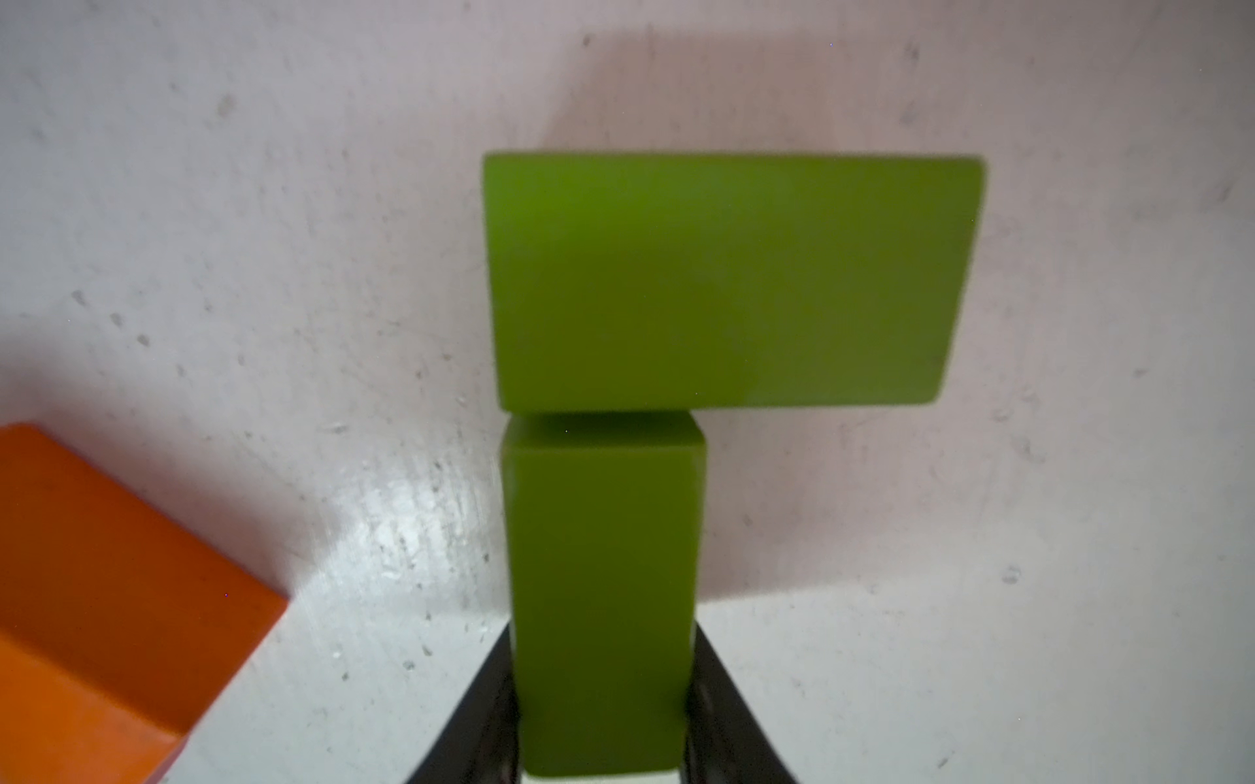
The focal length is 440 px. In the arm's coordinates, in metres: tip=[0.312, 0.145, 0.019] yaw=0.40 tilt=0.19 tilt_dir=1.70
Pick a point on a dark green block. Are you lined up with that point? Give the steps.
Dark green block: at (600, 541)
Going straight down, the gripper lands at: (609, 641)
Offset right in the image ≈ -0.003 m
Offset up in the image ≈ 0.037 m
Image right, in the arm's axes = (cos(yaw), sin(yaw)) = (cos(0.40), sin(0.40)) = (0.921, 0.389)
Image up, in the arm's axes = (-sin(yaw), cos(yaw)) = (-0.389, 0.921)
Move = offset right * image right + offset up * image up = -0.003 * (0.921, 0.389) + 0.037 * (-0.389, 0.921) = (-0.017, 0.033) m
Target = tip + move = (0.312, 0.145) + (-0.017, 0.033) = (0.295, 0.178) m
Distance to move = sqrt((-0.017)^2 + 0.033^2) = 0.037 m
Lined up (within 0.02 m)? 0.037 >= 0.02, so no
